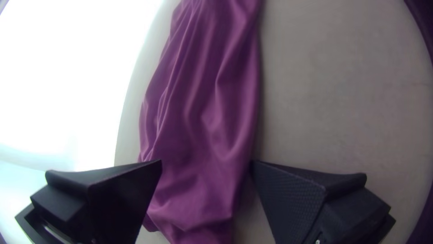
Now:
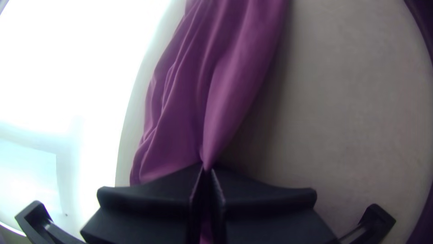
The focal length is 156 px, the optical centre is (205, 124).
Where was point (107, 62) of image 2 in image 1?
[100, 79]
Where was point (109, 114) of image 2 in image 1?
[106, 130]
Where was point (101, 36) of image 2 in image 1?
[93, 54]
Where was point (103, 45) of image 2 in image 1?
[95, 62]
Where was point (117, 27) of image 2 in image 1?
[108, 43]
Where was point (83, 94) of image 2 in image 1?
[79, 112]
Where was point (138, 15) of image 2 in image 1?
[127, 30]
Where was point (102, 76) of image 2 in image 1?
[97, 93]
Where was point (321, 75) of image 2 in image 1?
[297, 102]
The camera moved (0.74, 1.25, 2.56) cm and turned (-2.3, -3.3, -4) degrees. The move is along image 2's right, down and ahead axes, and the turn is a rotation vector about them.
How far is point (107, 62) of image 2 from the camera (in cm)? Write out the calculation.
Same point in image 1: (100, 79)
Lens distortion: too large to triangulate
Depth by eye ≈ 40.7 cm
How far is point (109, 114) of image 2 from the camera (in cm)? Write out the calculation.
Same point in image 1: (106, 130)
Lens distortion: too large to triangulate
Depth by eye ≈ 45.1 cm
